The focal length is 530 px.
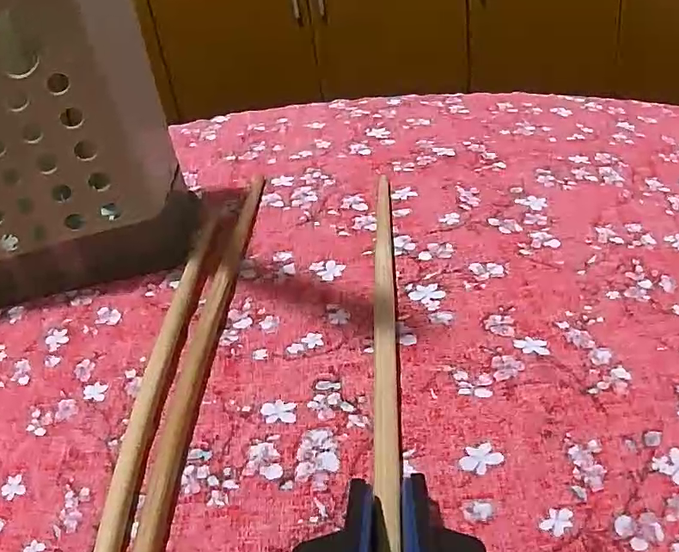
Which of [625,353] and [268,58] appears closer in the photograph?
[625,353]

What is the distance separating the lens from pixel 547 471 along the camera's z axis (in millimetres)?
121

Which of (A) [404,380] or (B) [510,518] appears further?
(A) [404,380]

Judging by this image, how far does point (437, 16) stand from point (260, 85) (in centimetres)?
46.4

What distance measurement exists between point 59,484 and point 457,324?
0.136 metres

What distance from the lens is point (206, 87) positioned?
1274 millimetres

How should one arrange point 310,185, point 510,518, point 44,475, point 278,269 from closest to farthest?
1. point 510,518
2. point 44,475
3. point 278,269
4. point 310,185

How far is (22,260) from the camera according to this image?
0.203 metres

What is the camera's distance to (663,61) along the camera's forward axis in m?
1.194

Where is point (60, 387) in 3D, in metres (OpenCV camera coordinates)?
(-0.101, 0.036, 0.169)

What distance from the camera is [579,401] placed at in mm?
136

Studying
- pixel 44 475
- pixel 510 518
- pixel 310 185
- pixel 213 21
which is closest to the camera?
pixel 510 518

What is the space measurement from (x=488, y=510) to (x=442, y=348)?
0.055m

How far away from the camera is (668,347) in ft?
0.482

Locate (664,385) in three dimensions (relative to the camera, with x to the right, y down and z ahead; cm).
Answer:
(9.7, 3.0, 13.5)

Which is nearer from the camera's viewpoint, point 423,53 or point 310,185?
point 310,185

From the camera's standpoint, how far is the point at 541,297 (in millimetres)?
170

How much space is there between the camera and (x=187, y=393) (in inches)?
6.09

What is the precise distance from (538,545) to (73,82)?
19.6 cm

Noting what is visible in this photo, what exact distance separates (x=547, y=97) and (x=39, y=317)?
0.306 metres

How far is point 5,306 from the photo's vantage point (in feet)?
0.705

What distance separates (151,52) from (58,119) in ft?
3.986

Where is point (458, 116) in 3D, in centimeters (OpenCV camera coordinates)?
(6.5, -9.2, 28.6)
